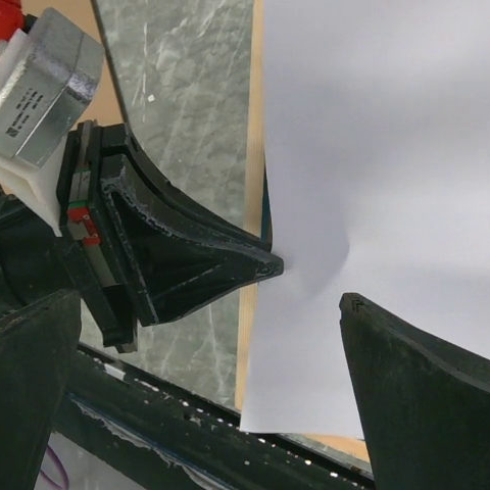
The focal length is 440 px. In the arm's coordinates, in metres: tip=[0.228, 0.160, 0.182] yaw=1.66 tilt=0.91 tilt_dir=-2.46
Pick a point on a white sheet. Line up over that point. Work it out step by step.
White sheet: pixel (459, 109)
Where the gripper would land: (373, 238)
Offset right in the picture ~ 0.045 m
Offset up in the picture ~ 0.077 m
Picture right, in the arm's axes = (cos(yaw), sin(yaw)) = (cos(1.66), sin(1.66)) = (-0.089, 0.996)
Picture up, in the arm's axes = (-sin(yaw), cos(yaw)) = (-0.996, -0.089)
Move = offset right * picture right + offset up * picture up = 0.045 * (-0.089, 0.996) + 0.077 * (-0.996, -0.089) = (-0.081, 0.038) m
Goal = tip + move = (0.228, 0.160) + (-0.081, 0.038) = (0.147, 0.198) m
Length of the move = sqrt((-0.081)**2 + 0.038**2) = 0.089 m
Lined up before moving (within 0.02 m)? 0.089 >= 0.02, so no
